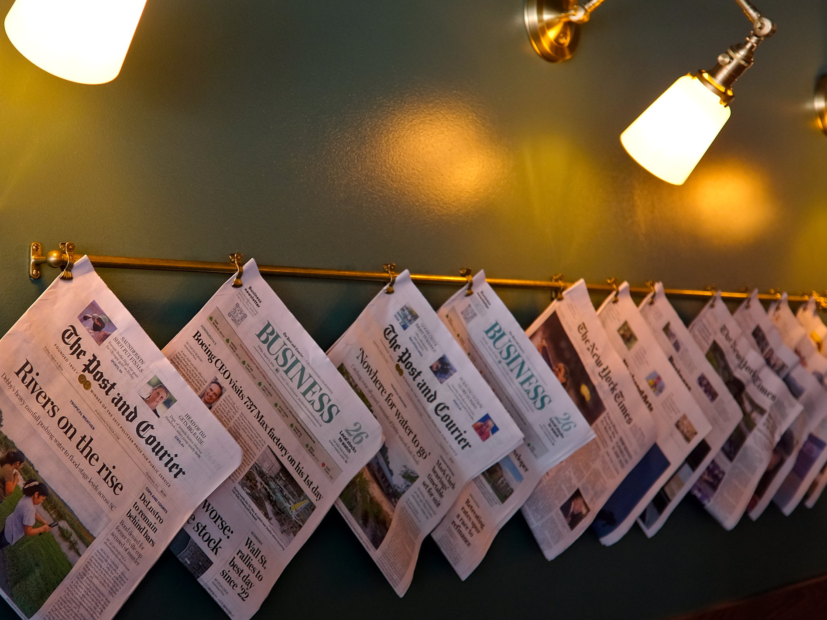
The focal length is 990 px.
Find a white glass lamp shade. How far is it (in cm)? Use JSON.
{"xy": [676, 130], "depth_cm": 120.4}
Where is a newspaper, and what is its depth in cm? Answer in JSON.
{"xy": [66, 460], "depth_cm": 92.3}
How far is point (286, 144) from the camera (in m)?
1.084
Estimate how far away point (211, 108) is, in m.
1.037
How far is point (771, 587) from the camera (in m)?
1.595
